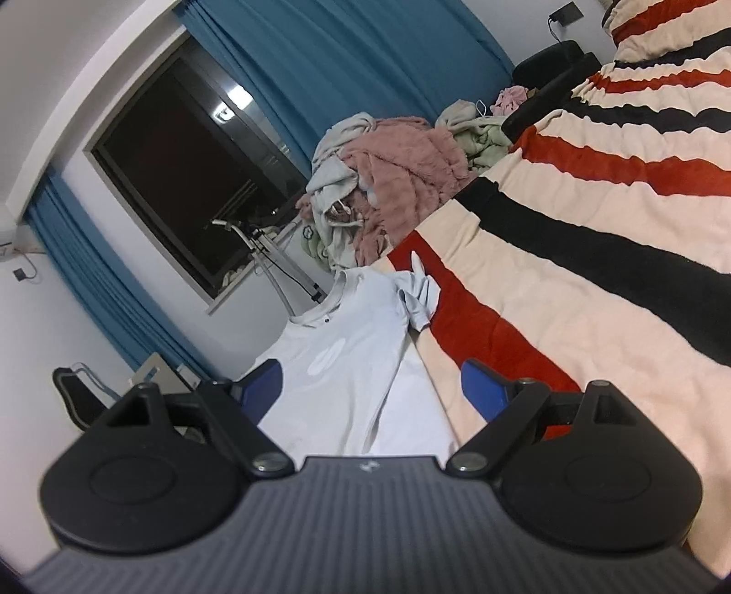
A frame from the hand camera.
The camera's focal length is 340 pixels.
**Question:** is pixel (240, 262) nearer to camera compared to pixel (587, 107)
Reply YES or NO.
**Answer:** NO

**Question:** Where along the depth axis is pixel (226, 368), counting from the camera? Report lengths in m. Number only.
**Answer:** 2.03

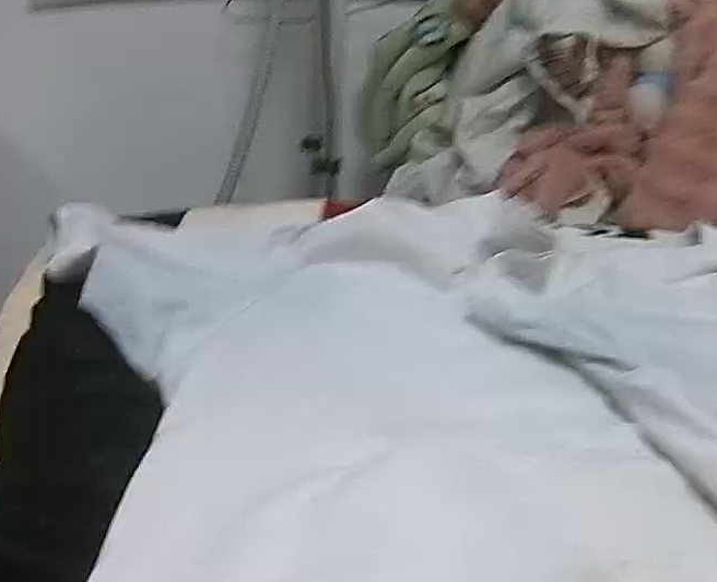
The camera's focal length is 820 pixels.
**Question:** is pixel (26, 206) nearer to camera compared to pixel (609, 180)
Reply YES or NO.
**Answer:** NO

**Question:** Where along the depth axis is pixel (18, 380), counting from the camera? Report lengths in m. Number only.
**Answer:** 0.42

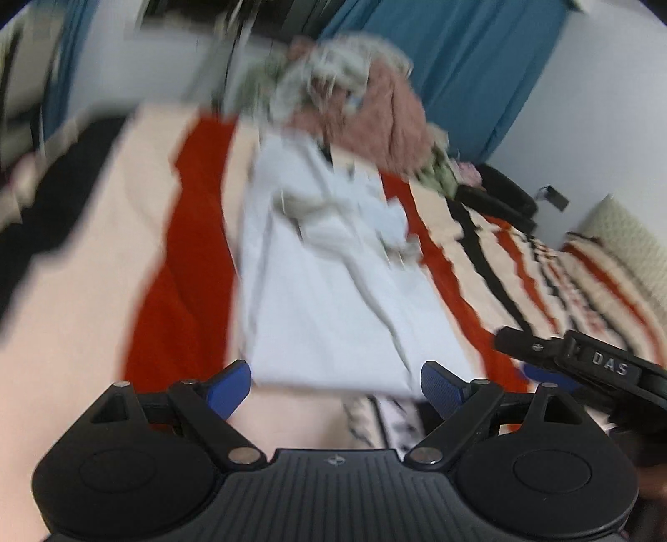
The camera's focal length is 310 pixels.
**Question:** is pixel (242, 238) nearer to camera compared to pixel (364, 382)
Reply YES or NO.
**Answer:** NO

**Question:** Where along the depth axis is pixel (347, 72), counting from the camera? Report lengths in m. Number only.
**Answer:** 1.01

